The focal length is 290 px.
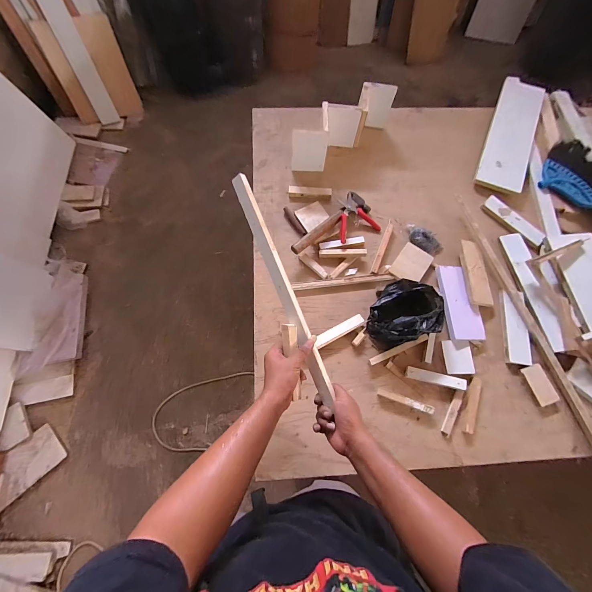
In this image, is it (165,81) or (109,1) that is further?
(165,81)

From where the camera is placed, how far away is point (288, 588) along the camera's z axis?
295 millimetres

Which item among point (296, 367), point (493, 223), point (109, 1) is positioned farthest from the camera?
point (109, 1)

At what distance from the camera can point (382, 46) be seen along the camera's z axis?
210.4cm

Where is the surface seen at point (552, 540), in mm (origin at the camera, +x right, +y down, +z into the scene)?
(1065, 1018, 1187)

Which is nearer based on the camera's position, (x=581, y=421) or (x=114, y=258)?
(x=581, y=421)

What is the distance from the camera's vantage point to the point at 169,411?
134.4 centimetres

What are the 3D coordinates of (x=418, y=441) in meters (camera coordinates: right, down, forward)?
(0.307, 0.365, 0.716)

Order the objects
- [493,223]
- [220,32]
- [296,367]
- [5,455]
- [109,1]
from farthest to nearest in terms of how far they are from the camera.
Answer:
[220,32] → [109,1] → [5,455] → [493,223] → [296,367]

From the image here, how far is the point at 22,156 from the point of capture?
1.446m

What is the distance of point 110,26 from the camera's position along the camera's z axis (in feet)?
5.052

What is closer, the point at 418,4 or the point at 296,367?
the point at 296,367

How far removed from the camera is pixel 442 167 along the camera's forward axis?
975mm

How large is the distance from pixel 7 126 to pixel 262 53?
59.15 inches

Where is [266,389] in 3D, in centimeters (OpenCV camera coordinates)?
(-4.9, 15.9, 48.5)

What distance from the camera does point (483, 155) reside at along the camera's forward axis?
3.206 ft

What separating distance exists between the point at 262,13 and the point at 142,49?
0.754m

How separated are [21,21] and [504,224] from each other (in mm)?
2340

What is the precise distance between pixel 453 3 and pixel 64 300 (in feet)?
9.907

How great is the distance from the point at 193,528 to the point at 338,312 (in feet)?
1.948

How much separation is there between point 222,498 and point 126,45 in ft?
7.514

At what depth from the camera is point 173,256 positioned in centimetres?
162.7

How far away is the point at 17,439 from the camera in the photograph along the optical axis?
120.1cm
